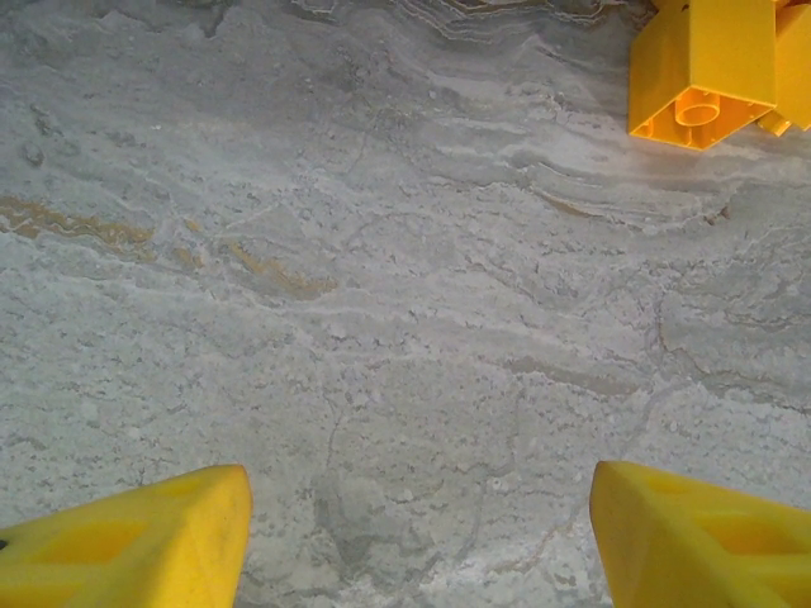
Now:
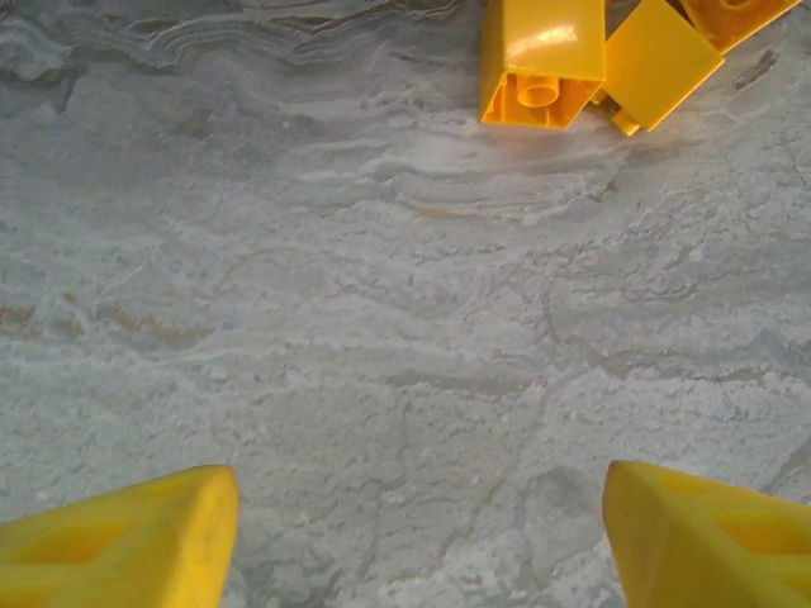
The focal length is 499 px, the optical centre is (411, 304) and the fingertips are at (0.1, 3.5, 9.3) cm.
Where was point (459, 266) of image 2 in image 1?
[582, 263]
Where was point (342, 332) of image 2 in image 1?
[466, 308]
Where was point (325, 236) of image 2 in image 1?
[459, 210]
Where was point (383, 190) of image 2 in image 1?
[518, 176]
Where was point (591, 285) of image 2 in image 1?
[698, 302]
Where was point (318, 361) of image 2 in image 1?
[440, 334]
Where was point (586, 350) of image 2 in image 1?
[690, 364]
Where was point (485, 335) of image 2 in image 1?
[601, 334]
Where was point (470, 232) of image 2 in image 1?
[595, 232]
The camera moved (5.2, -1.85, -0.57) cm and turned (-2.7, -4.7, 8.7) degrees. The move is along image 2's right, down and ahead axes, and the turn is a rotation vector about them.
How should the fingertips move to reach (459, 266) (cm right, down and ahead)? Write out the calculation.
In image 1: (582, 263)
Lens distortion: small
Corrected for the turn = (582, 263) rotated by (2.7, 4.7, -8.7) degrees = (620, 208)
Parallax in x = 620 − 459 = 161 px
Pixels from centre = 620 − 411 = 209 px
Depth = (focal length × move right − pixels from centre × move ahead) / parallax = (499 × 5.2 − 209 × (-0.57)) / 161 = (2594.8 − (-119.13)) / 161 = 2713.93 / 161 = 16.9 cm
Right of the camera = (x − centre x) × depth / focal length = (459 − 411) × 16.9 / 499 = 1.6 cm
Down from the camera = (y − centre y) × depth / focal length = (266 − 304) × 16.9 / 499 = -1.3 cm
From the fingertips = (right, down, depth) − fingertips = (1.6, -1.3, 16.9) − (0.1, 3.5, 9.3) = (1.5, -4.8, 7.6) cm
Between the fingers? no
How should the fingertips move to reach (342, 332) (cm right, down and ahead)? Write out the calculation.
In image 1: (466, 308)
Lens distortion: small
Corrected for the turn = (466, 308) rotated by (2.7, 4.7, -8.7) degrees = (506, 273)
Parallax in x = 506 − 342 = 164 px
Pixels from centre = 506 − 411 = 95 px
Depth = (focal length × move right − pixels from centre × move ahead) / parallax = (499 × 5.2 − 95 × (-0.57)) / 164 = (2594.8 − (-54.15)) / 164 = 2648.95 / 164 = 16.2 cm
Right of the camera = (x − centre x) × depth / focal length = (342 − 411) × 16.2 / 499 = -2.2 cm
Down from the camera = (y − centre y) × depth / focal length = (332 − 304) × 16.2 / 499 = 0.9 cm
From the fingertips = (right, down, depth) − fingertips = (-2.2, 0.9, 16.2) − (0.1, 3.5, 9.3) = (-2.3, -2.6, 6.9) cm
Between the fingers? no
